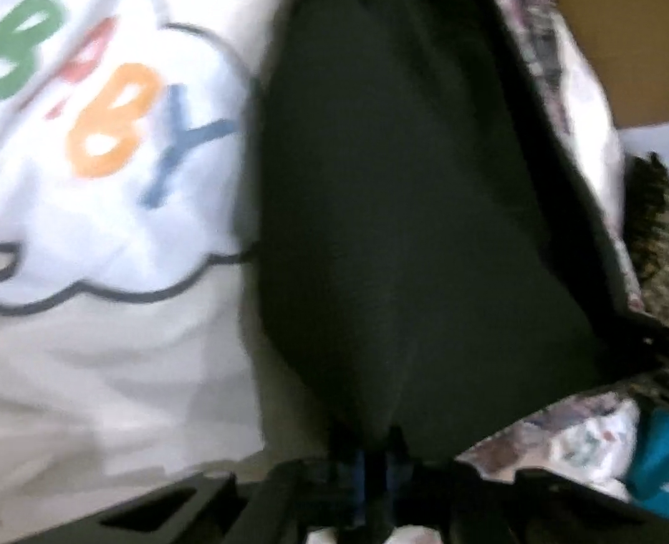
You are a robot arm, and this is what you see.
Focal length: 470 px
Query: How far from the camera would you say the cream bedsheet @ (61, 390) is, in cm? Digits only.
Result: 14.2
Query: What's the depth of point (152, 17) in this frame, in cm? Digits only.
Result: 16.7
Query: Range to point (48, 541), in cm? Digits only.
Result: 6.1
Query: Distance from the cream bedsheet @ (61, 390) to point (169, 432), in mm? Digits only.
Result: 47
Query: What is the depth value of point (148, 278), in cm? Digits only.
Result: 16.5
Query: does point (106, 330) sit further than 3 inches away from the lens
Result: yes
